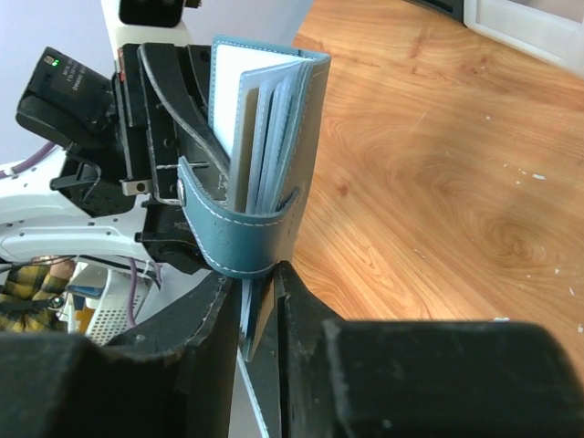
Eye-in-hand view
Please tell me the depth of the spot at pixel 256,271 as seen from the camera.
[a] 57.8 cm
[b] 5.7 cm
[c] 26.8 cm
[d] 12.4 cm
[d]
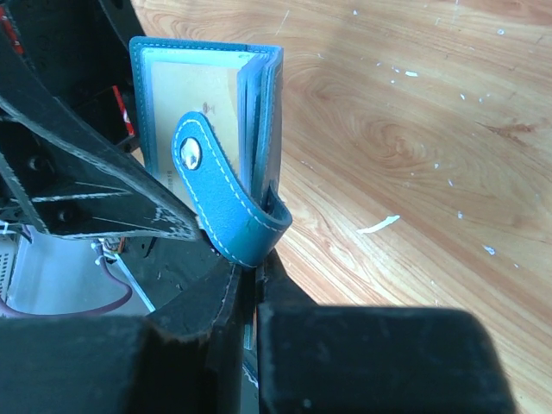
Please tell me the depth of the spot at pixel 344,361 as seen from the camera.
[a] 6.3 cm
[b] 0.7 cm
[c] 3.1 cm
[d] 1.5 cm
[c]
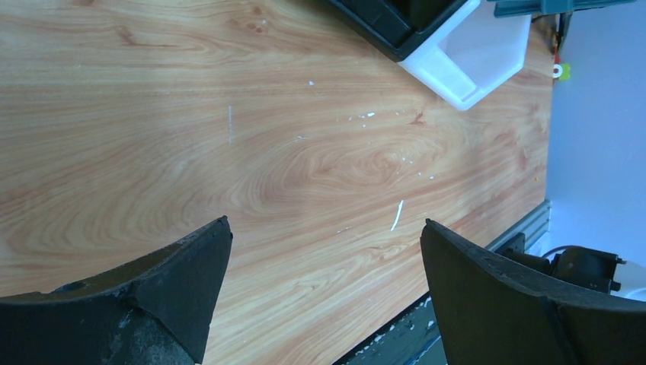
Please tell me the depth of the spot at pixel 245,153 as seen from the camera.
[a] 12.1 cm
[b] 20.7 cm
[b]
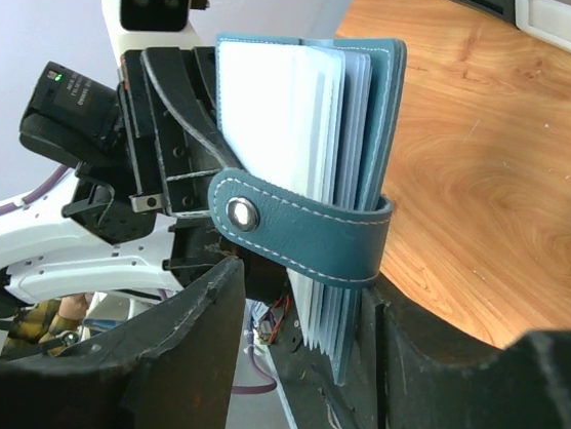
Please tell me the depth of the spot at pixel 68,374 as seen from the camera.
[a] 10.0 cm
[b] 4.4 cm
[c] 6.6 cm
[b]
